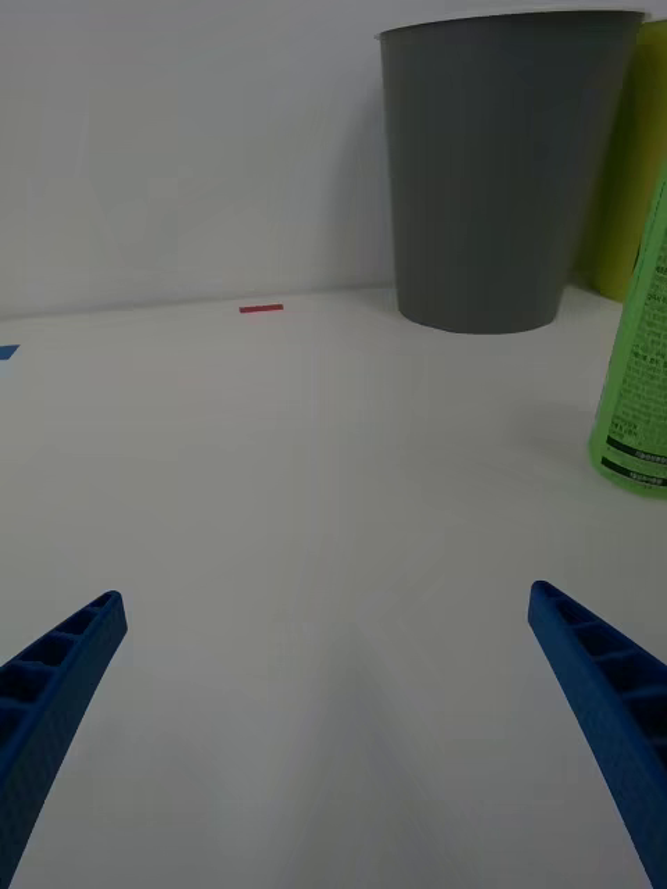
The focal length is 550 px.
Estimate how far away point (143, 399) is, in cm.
40.3
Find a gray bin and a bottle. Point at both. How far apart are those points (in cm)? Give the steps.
Gray bin: pixel (493, 156), depth ≈ 40.5 cm
Bottle: pixel (628, 436), depth ≈ 27.6 cm
Gap in the image plane ≈ 21.4 cm
Depth gap = 40.5 - 27.6 = 12.9 cm
Straight-line distance = sqrt(gap in the image plane^2 + depth gap^2) = sqrt(21.4^2 + 12.9^2) = 25.0 cm
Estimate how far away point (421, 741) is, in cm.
16.8
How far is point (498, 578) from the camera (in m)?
0.23
